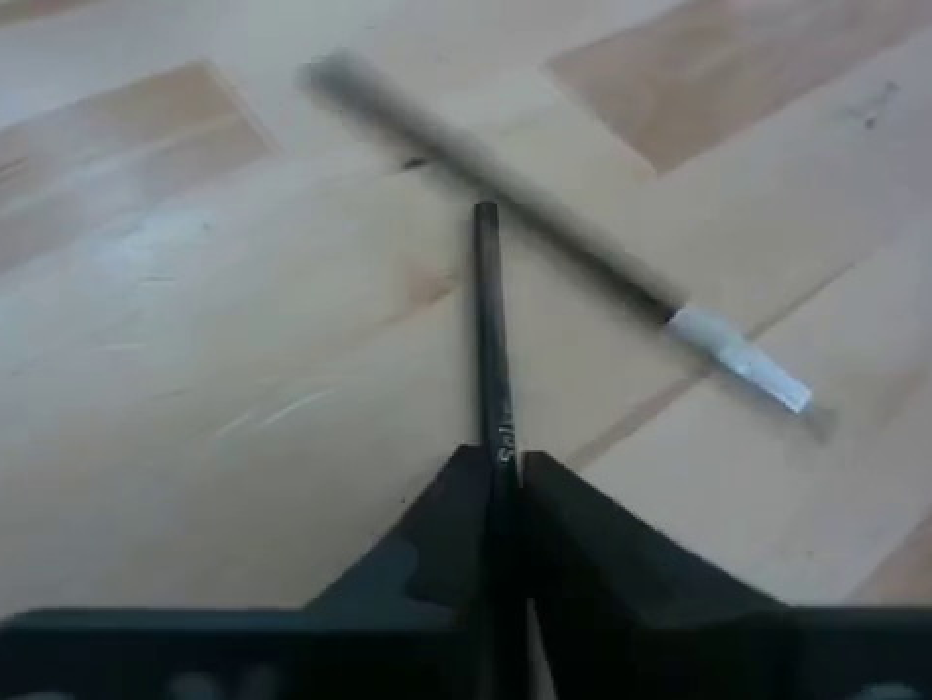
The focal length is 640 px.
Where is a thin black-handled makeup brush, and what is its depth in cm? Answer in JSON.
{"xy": [347, 79], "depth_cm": 12.1}
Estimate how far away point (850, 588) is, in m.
0.089
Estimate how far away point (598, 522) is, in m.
0.075
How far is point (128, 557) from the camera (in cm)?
8.2
